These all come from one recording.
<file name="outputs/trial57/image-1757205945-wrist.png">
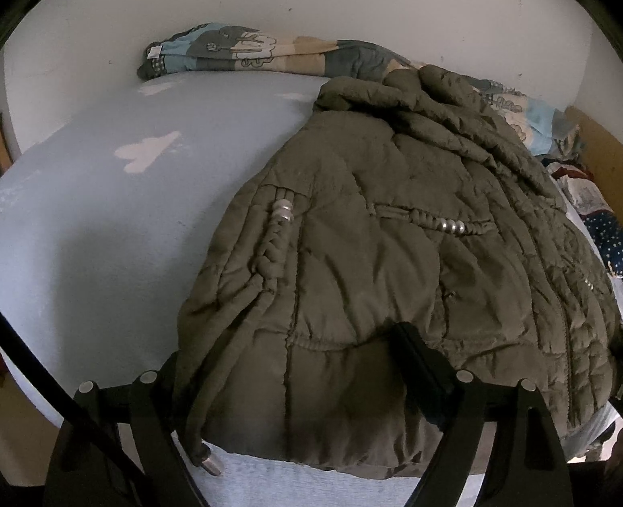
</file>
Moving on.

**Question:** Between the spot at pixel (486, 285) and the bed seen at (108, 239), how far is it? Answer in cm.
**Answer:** 28.3

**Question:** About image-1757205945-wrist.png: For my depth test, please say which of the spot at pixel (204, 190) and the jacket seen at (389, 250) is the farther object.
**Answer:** spot at pixel (204, 190)

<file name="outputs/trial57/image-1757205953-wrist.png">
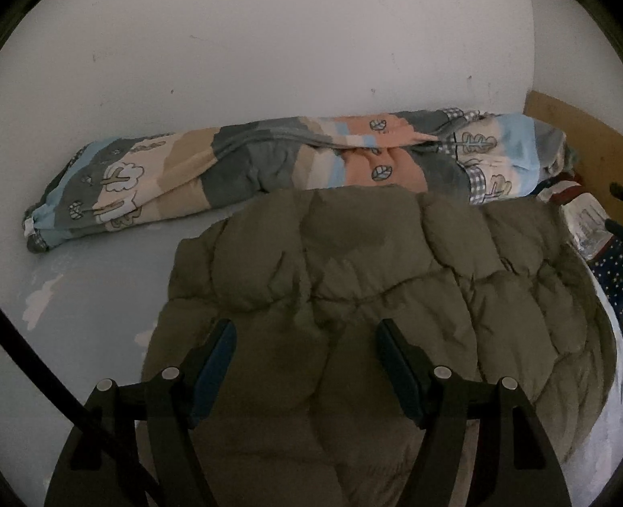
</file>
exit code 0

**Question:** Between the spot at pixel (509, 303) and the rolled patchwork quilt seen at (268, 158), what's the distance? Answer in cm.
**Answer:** 43.5

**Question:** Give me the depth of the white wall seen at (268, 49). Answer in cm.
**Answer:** 62.0

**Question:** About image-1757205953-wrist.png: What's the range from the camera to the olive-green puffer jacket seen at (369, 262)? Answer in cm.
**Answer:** 18.3

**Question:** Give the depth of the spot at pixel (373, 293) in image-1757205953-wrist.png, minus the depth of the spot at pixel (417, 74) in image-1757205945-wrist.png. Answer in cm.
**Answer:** -16.4

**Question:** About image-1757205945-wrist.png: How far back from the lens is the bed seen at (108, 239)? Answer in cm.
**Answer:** 15.2

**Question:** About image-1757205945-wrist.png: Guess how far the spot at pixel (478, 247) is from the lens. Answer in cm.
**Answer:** 15.7

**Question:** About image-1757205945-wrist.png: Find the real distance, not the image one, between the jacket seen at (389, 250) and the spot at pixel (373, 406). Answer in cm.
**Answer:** 8.4

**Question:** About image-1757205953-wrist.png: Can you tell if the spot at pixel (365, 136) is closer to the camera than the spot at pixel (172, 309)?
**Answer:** no

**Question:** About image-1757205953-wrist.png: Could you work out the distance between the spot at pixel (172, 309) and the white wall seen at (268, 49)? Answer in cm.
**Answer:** 85.9

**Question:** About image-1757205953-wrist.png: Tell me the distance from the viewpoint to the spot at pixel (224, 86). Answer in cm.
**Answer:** 68.9

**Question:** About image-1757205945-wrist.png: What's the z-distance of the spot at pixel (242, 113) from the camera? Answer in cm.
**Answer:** 32.3

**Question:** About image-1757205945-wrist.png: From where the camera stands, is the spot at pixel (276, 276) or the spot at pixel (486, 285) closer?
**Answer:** spot at pixel (276, 276)

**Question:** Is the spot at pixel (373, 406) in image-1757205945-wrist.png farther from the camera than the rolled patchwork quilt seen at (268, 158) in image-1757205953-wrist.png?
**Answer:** no

